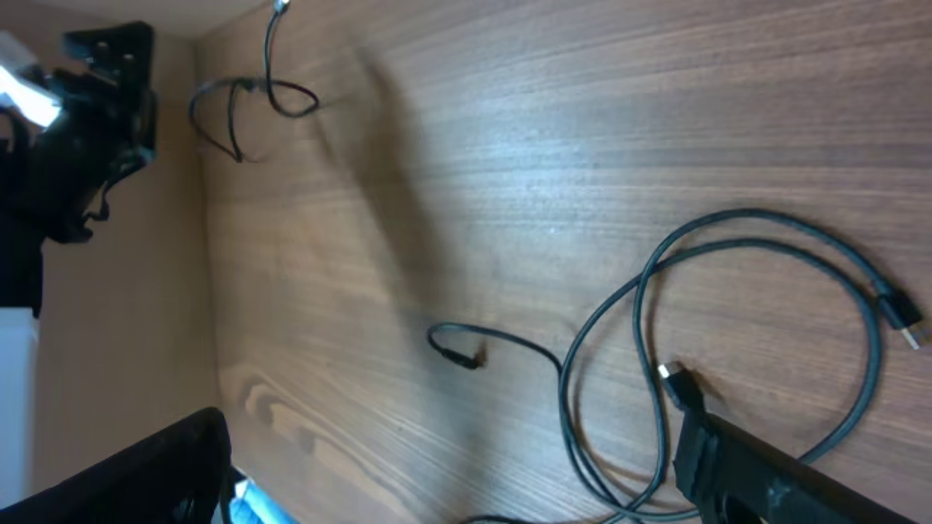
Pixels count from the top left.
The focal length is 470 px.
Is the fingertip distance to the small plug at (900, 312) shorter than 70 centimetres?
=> yes
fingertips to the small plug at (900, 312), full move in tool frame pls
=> right 23.8 centimetres, down 6.0 centimetres, forward 15.0 centimetres
